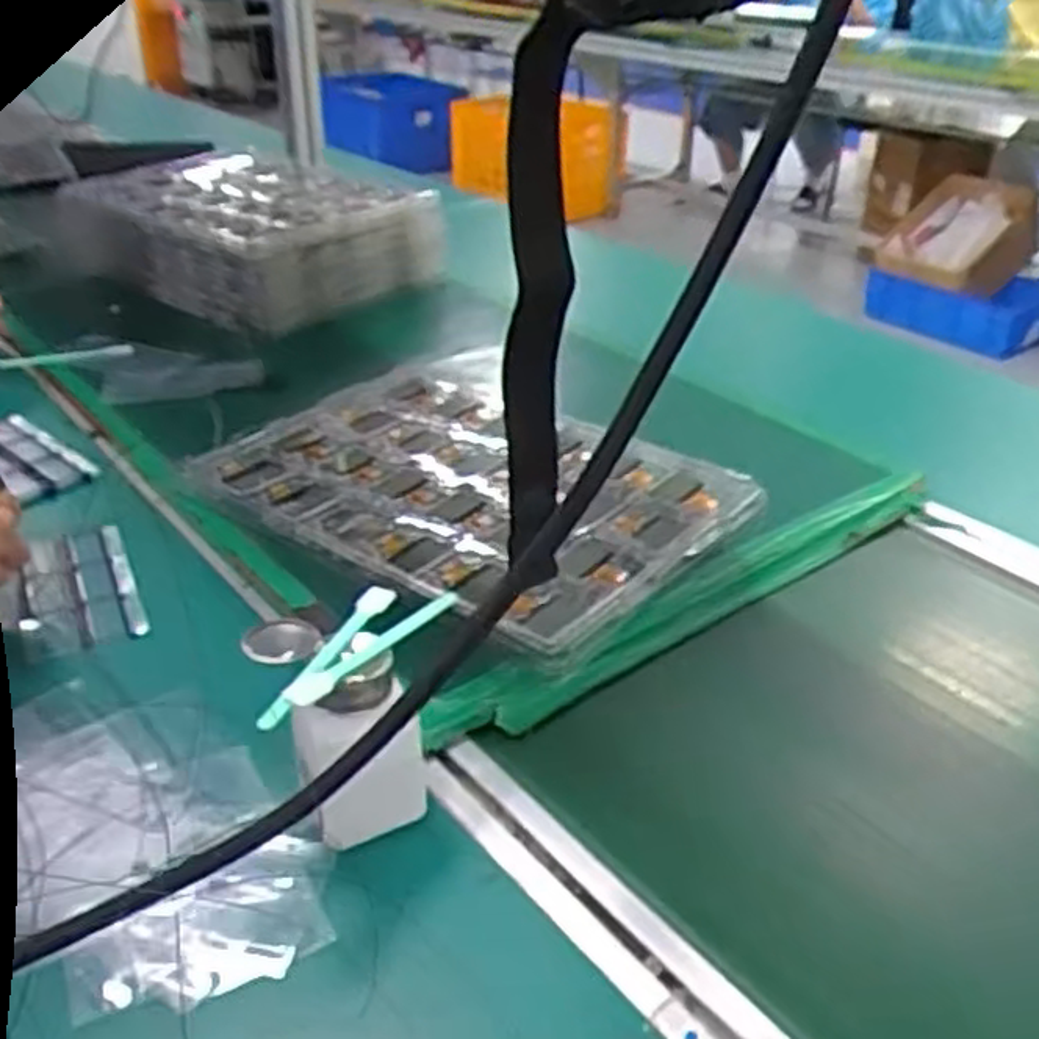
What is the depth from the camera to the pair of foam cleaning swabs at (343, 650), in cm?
49.6
